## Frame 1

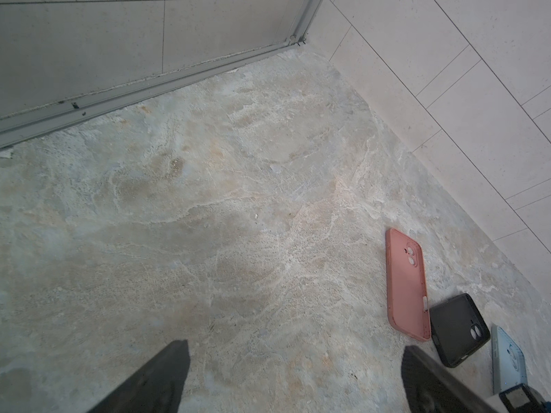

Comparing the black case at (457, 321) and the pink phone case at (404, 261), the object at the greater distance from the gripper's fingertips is the black case.
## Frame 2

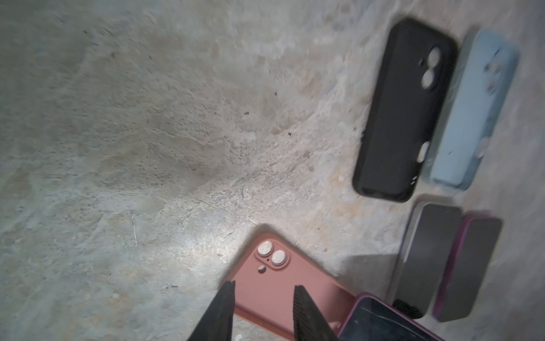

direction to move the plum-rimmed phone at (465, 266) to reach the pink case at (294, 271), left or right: left
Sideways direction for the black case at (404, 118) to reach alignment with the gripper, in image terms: left.
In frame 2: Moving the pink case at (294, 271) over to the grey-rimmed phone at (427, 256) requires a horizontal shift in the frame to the right.
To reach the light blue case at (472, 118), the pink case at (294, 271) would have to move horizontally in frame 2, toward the right.
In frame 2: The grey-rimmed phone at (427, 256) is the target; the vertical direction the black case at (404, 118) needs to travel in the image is down.
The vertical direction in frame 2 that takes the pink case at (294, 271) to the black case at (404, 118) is up.
